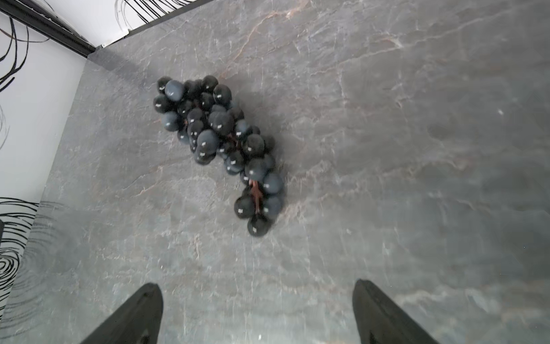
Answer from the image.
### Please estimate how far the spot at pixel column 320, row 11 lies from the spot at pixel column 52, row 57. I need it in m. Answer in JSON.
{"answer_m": 0.696}

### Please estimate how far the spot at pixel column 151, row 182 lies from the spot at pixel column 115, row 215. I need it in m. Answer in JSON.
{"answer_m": 0.087}

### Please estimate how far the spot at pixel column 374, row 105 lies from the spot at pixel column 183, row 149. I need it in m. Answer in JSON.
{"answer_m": 0.215}

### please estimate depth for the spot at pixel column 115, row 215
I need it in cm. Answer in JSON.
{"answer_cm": 31.9}

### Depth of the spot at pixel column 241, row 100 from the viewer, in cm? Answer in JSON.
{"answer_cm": 24.4}

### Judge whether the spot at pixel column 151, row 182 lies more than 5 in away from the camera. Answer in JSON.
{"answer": true}

